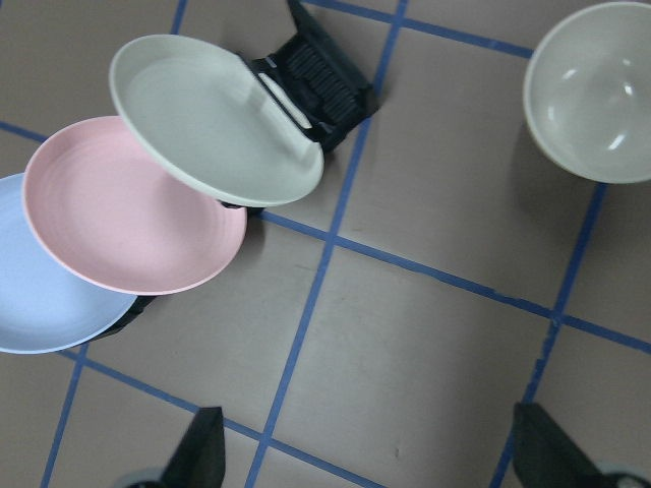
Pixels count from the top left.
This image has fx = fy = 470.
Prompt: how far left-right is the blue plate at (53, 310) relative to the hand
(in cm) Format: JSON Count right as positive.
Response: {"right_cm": -29.7}

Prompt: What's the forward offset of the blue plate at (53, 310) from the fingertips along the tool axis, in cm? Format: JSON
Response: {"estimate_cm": 32.3}

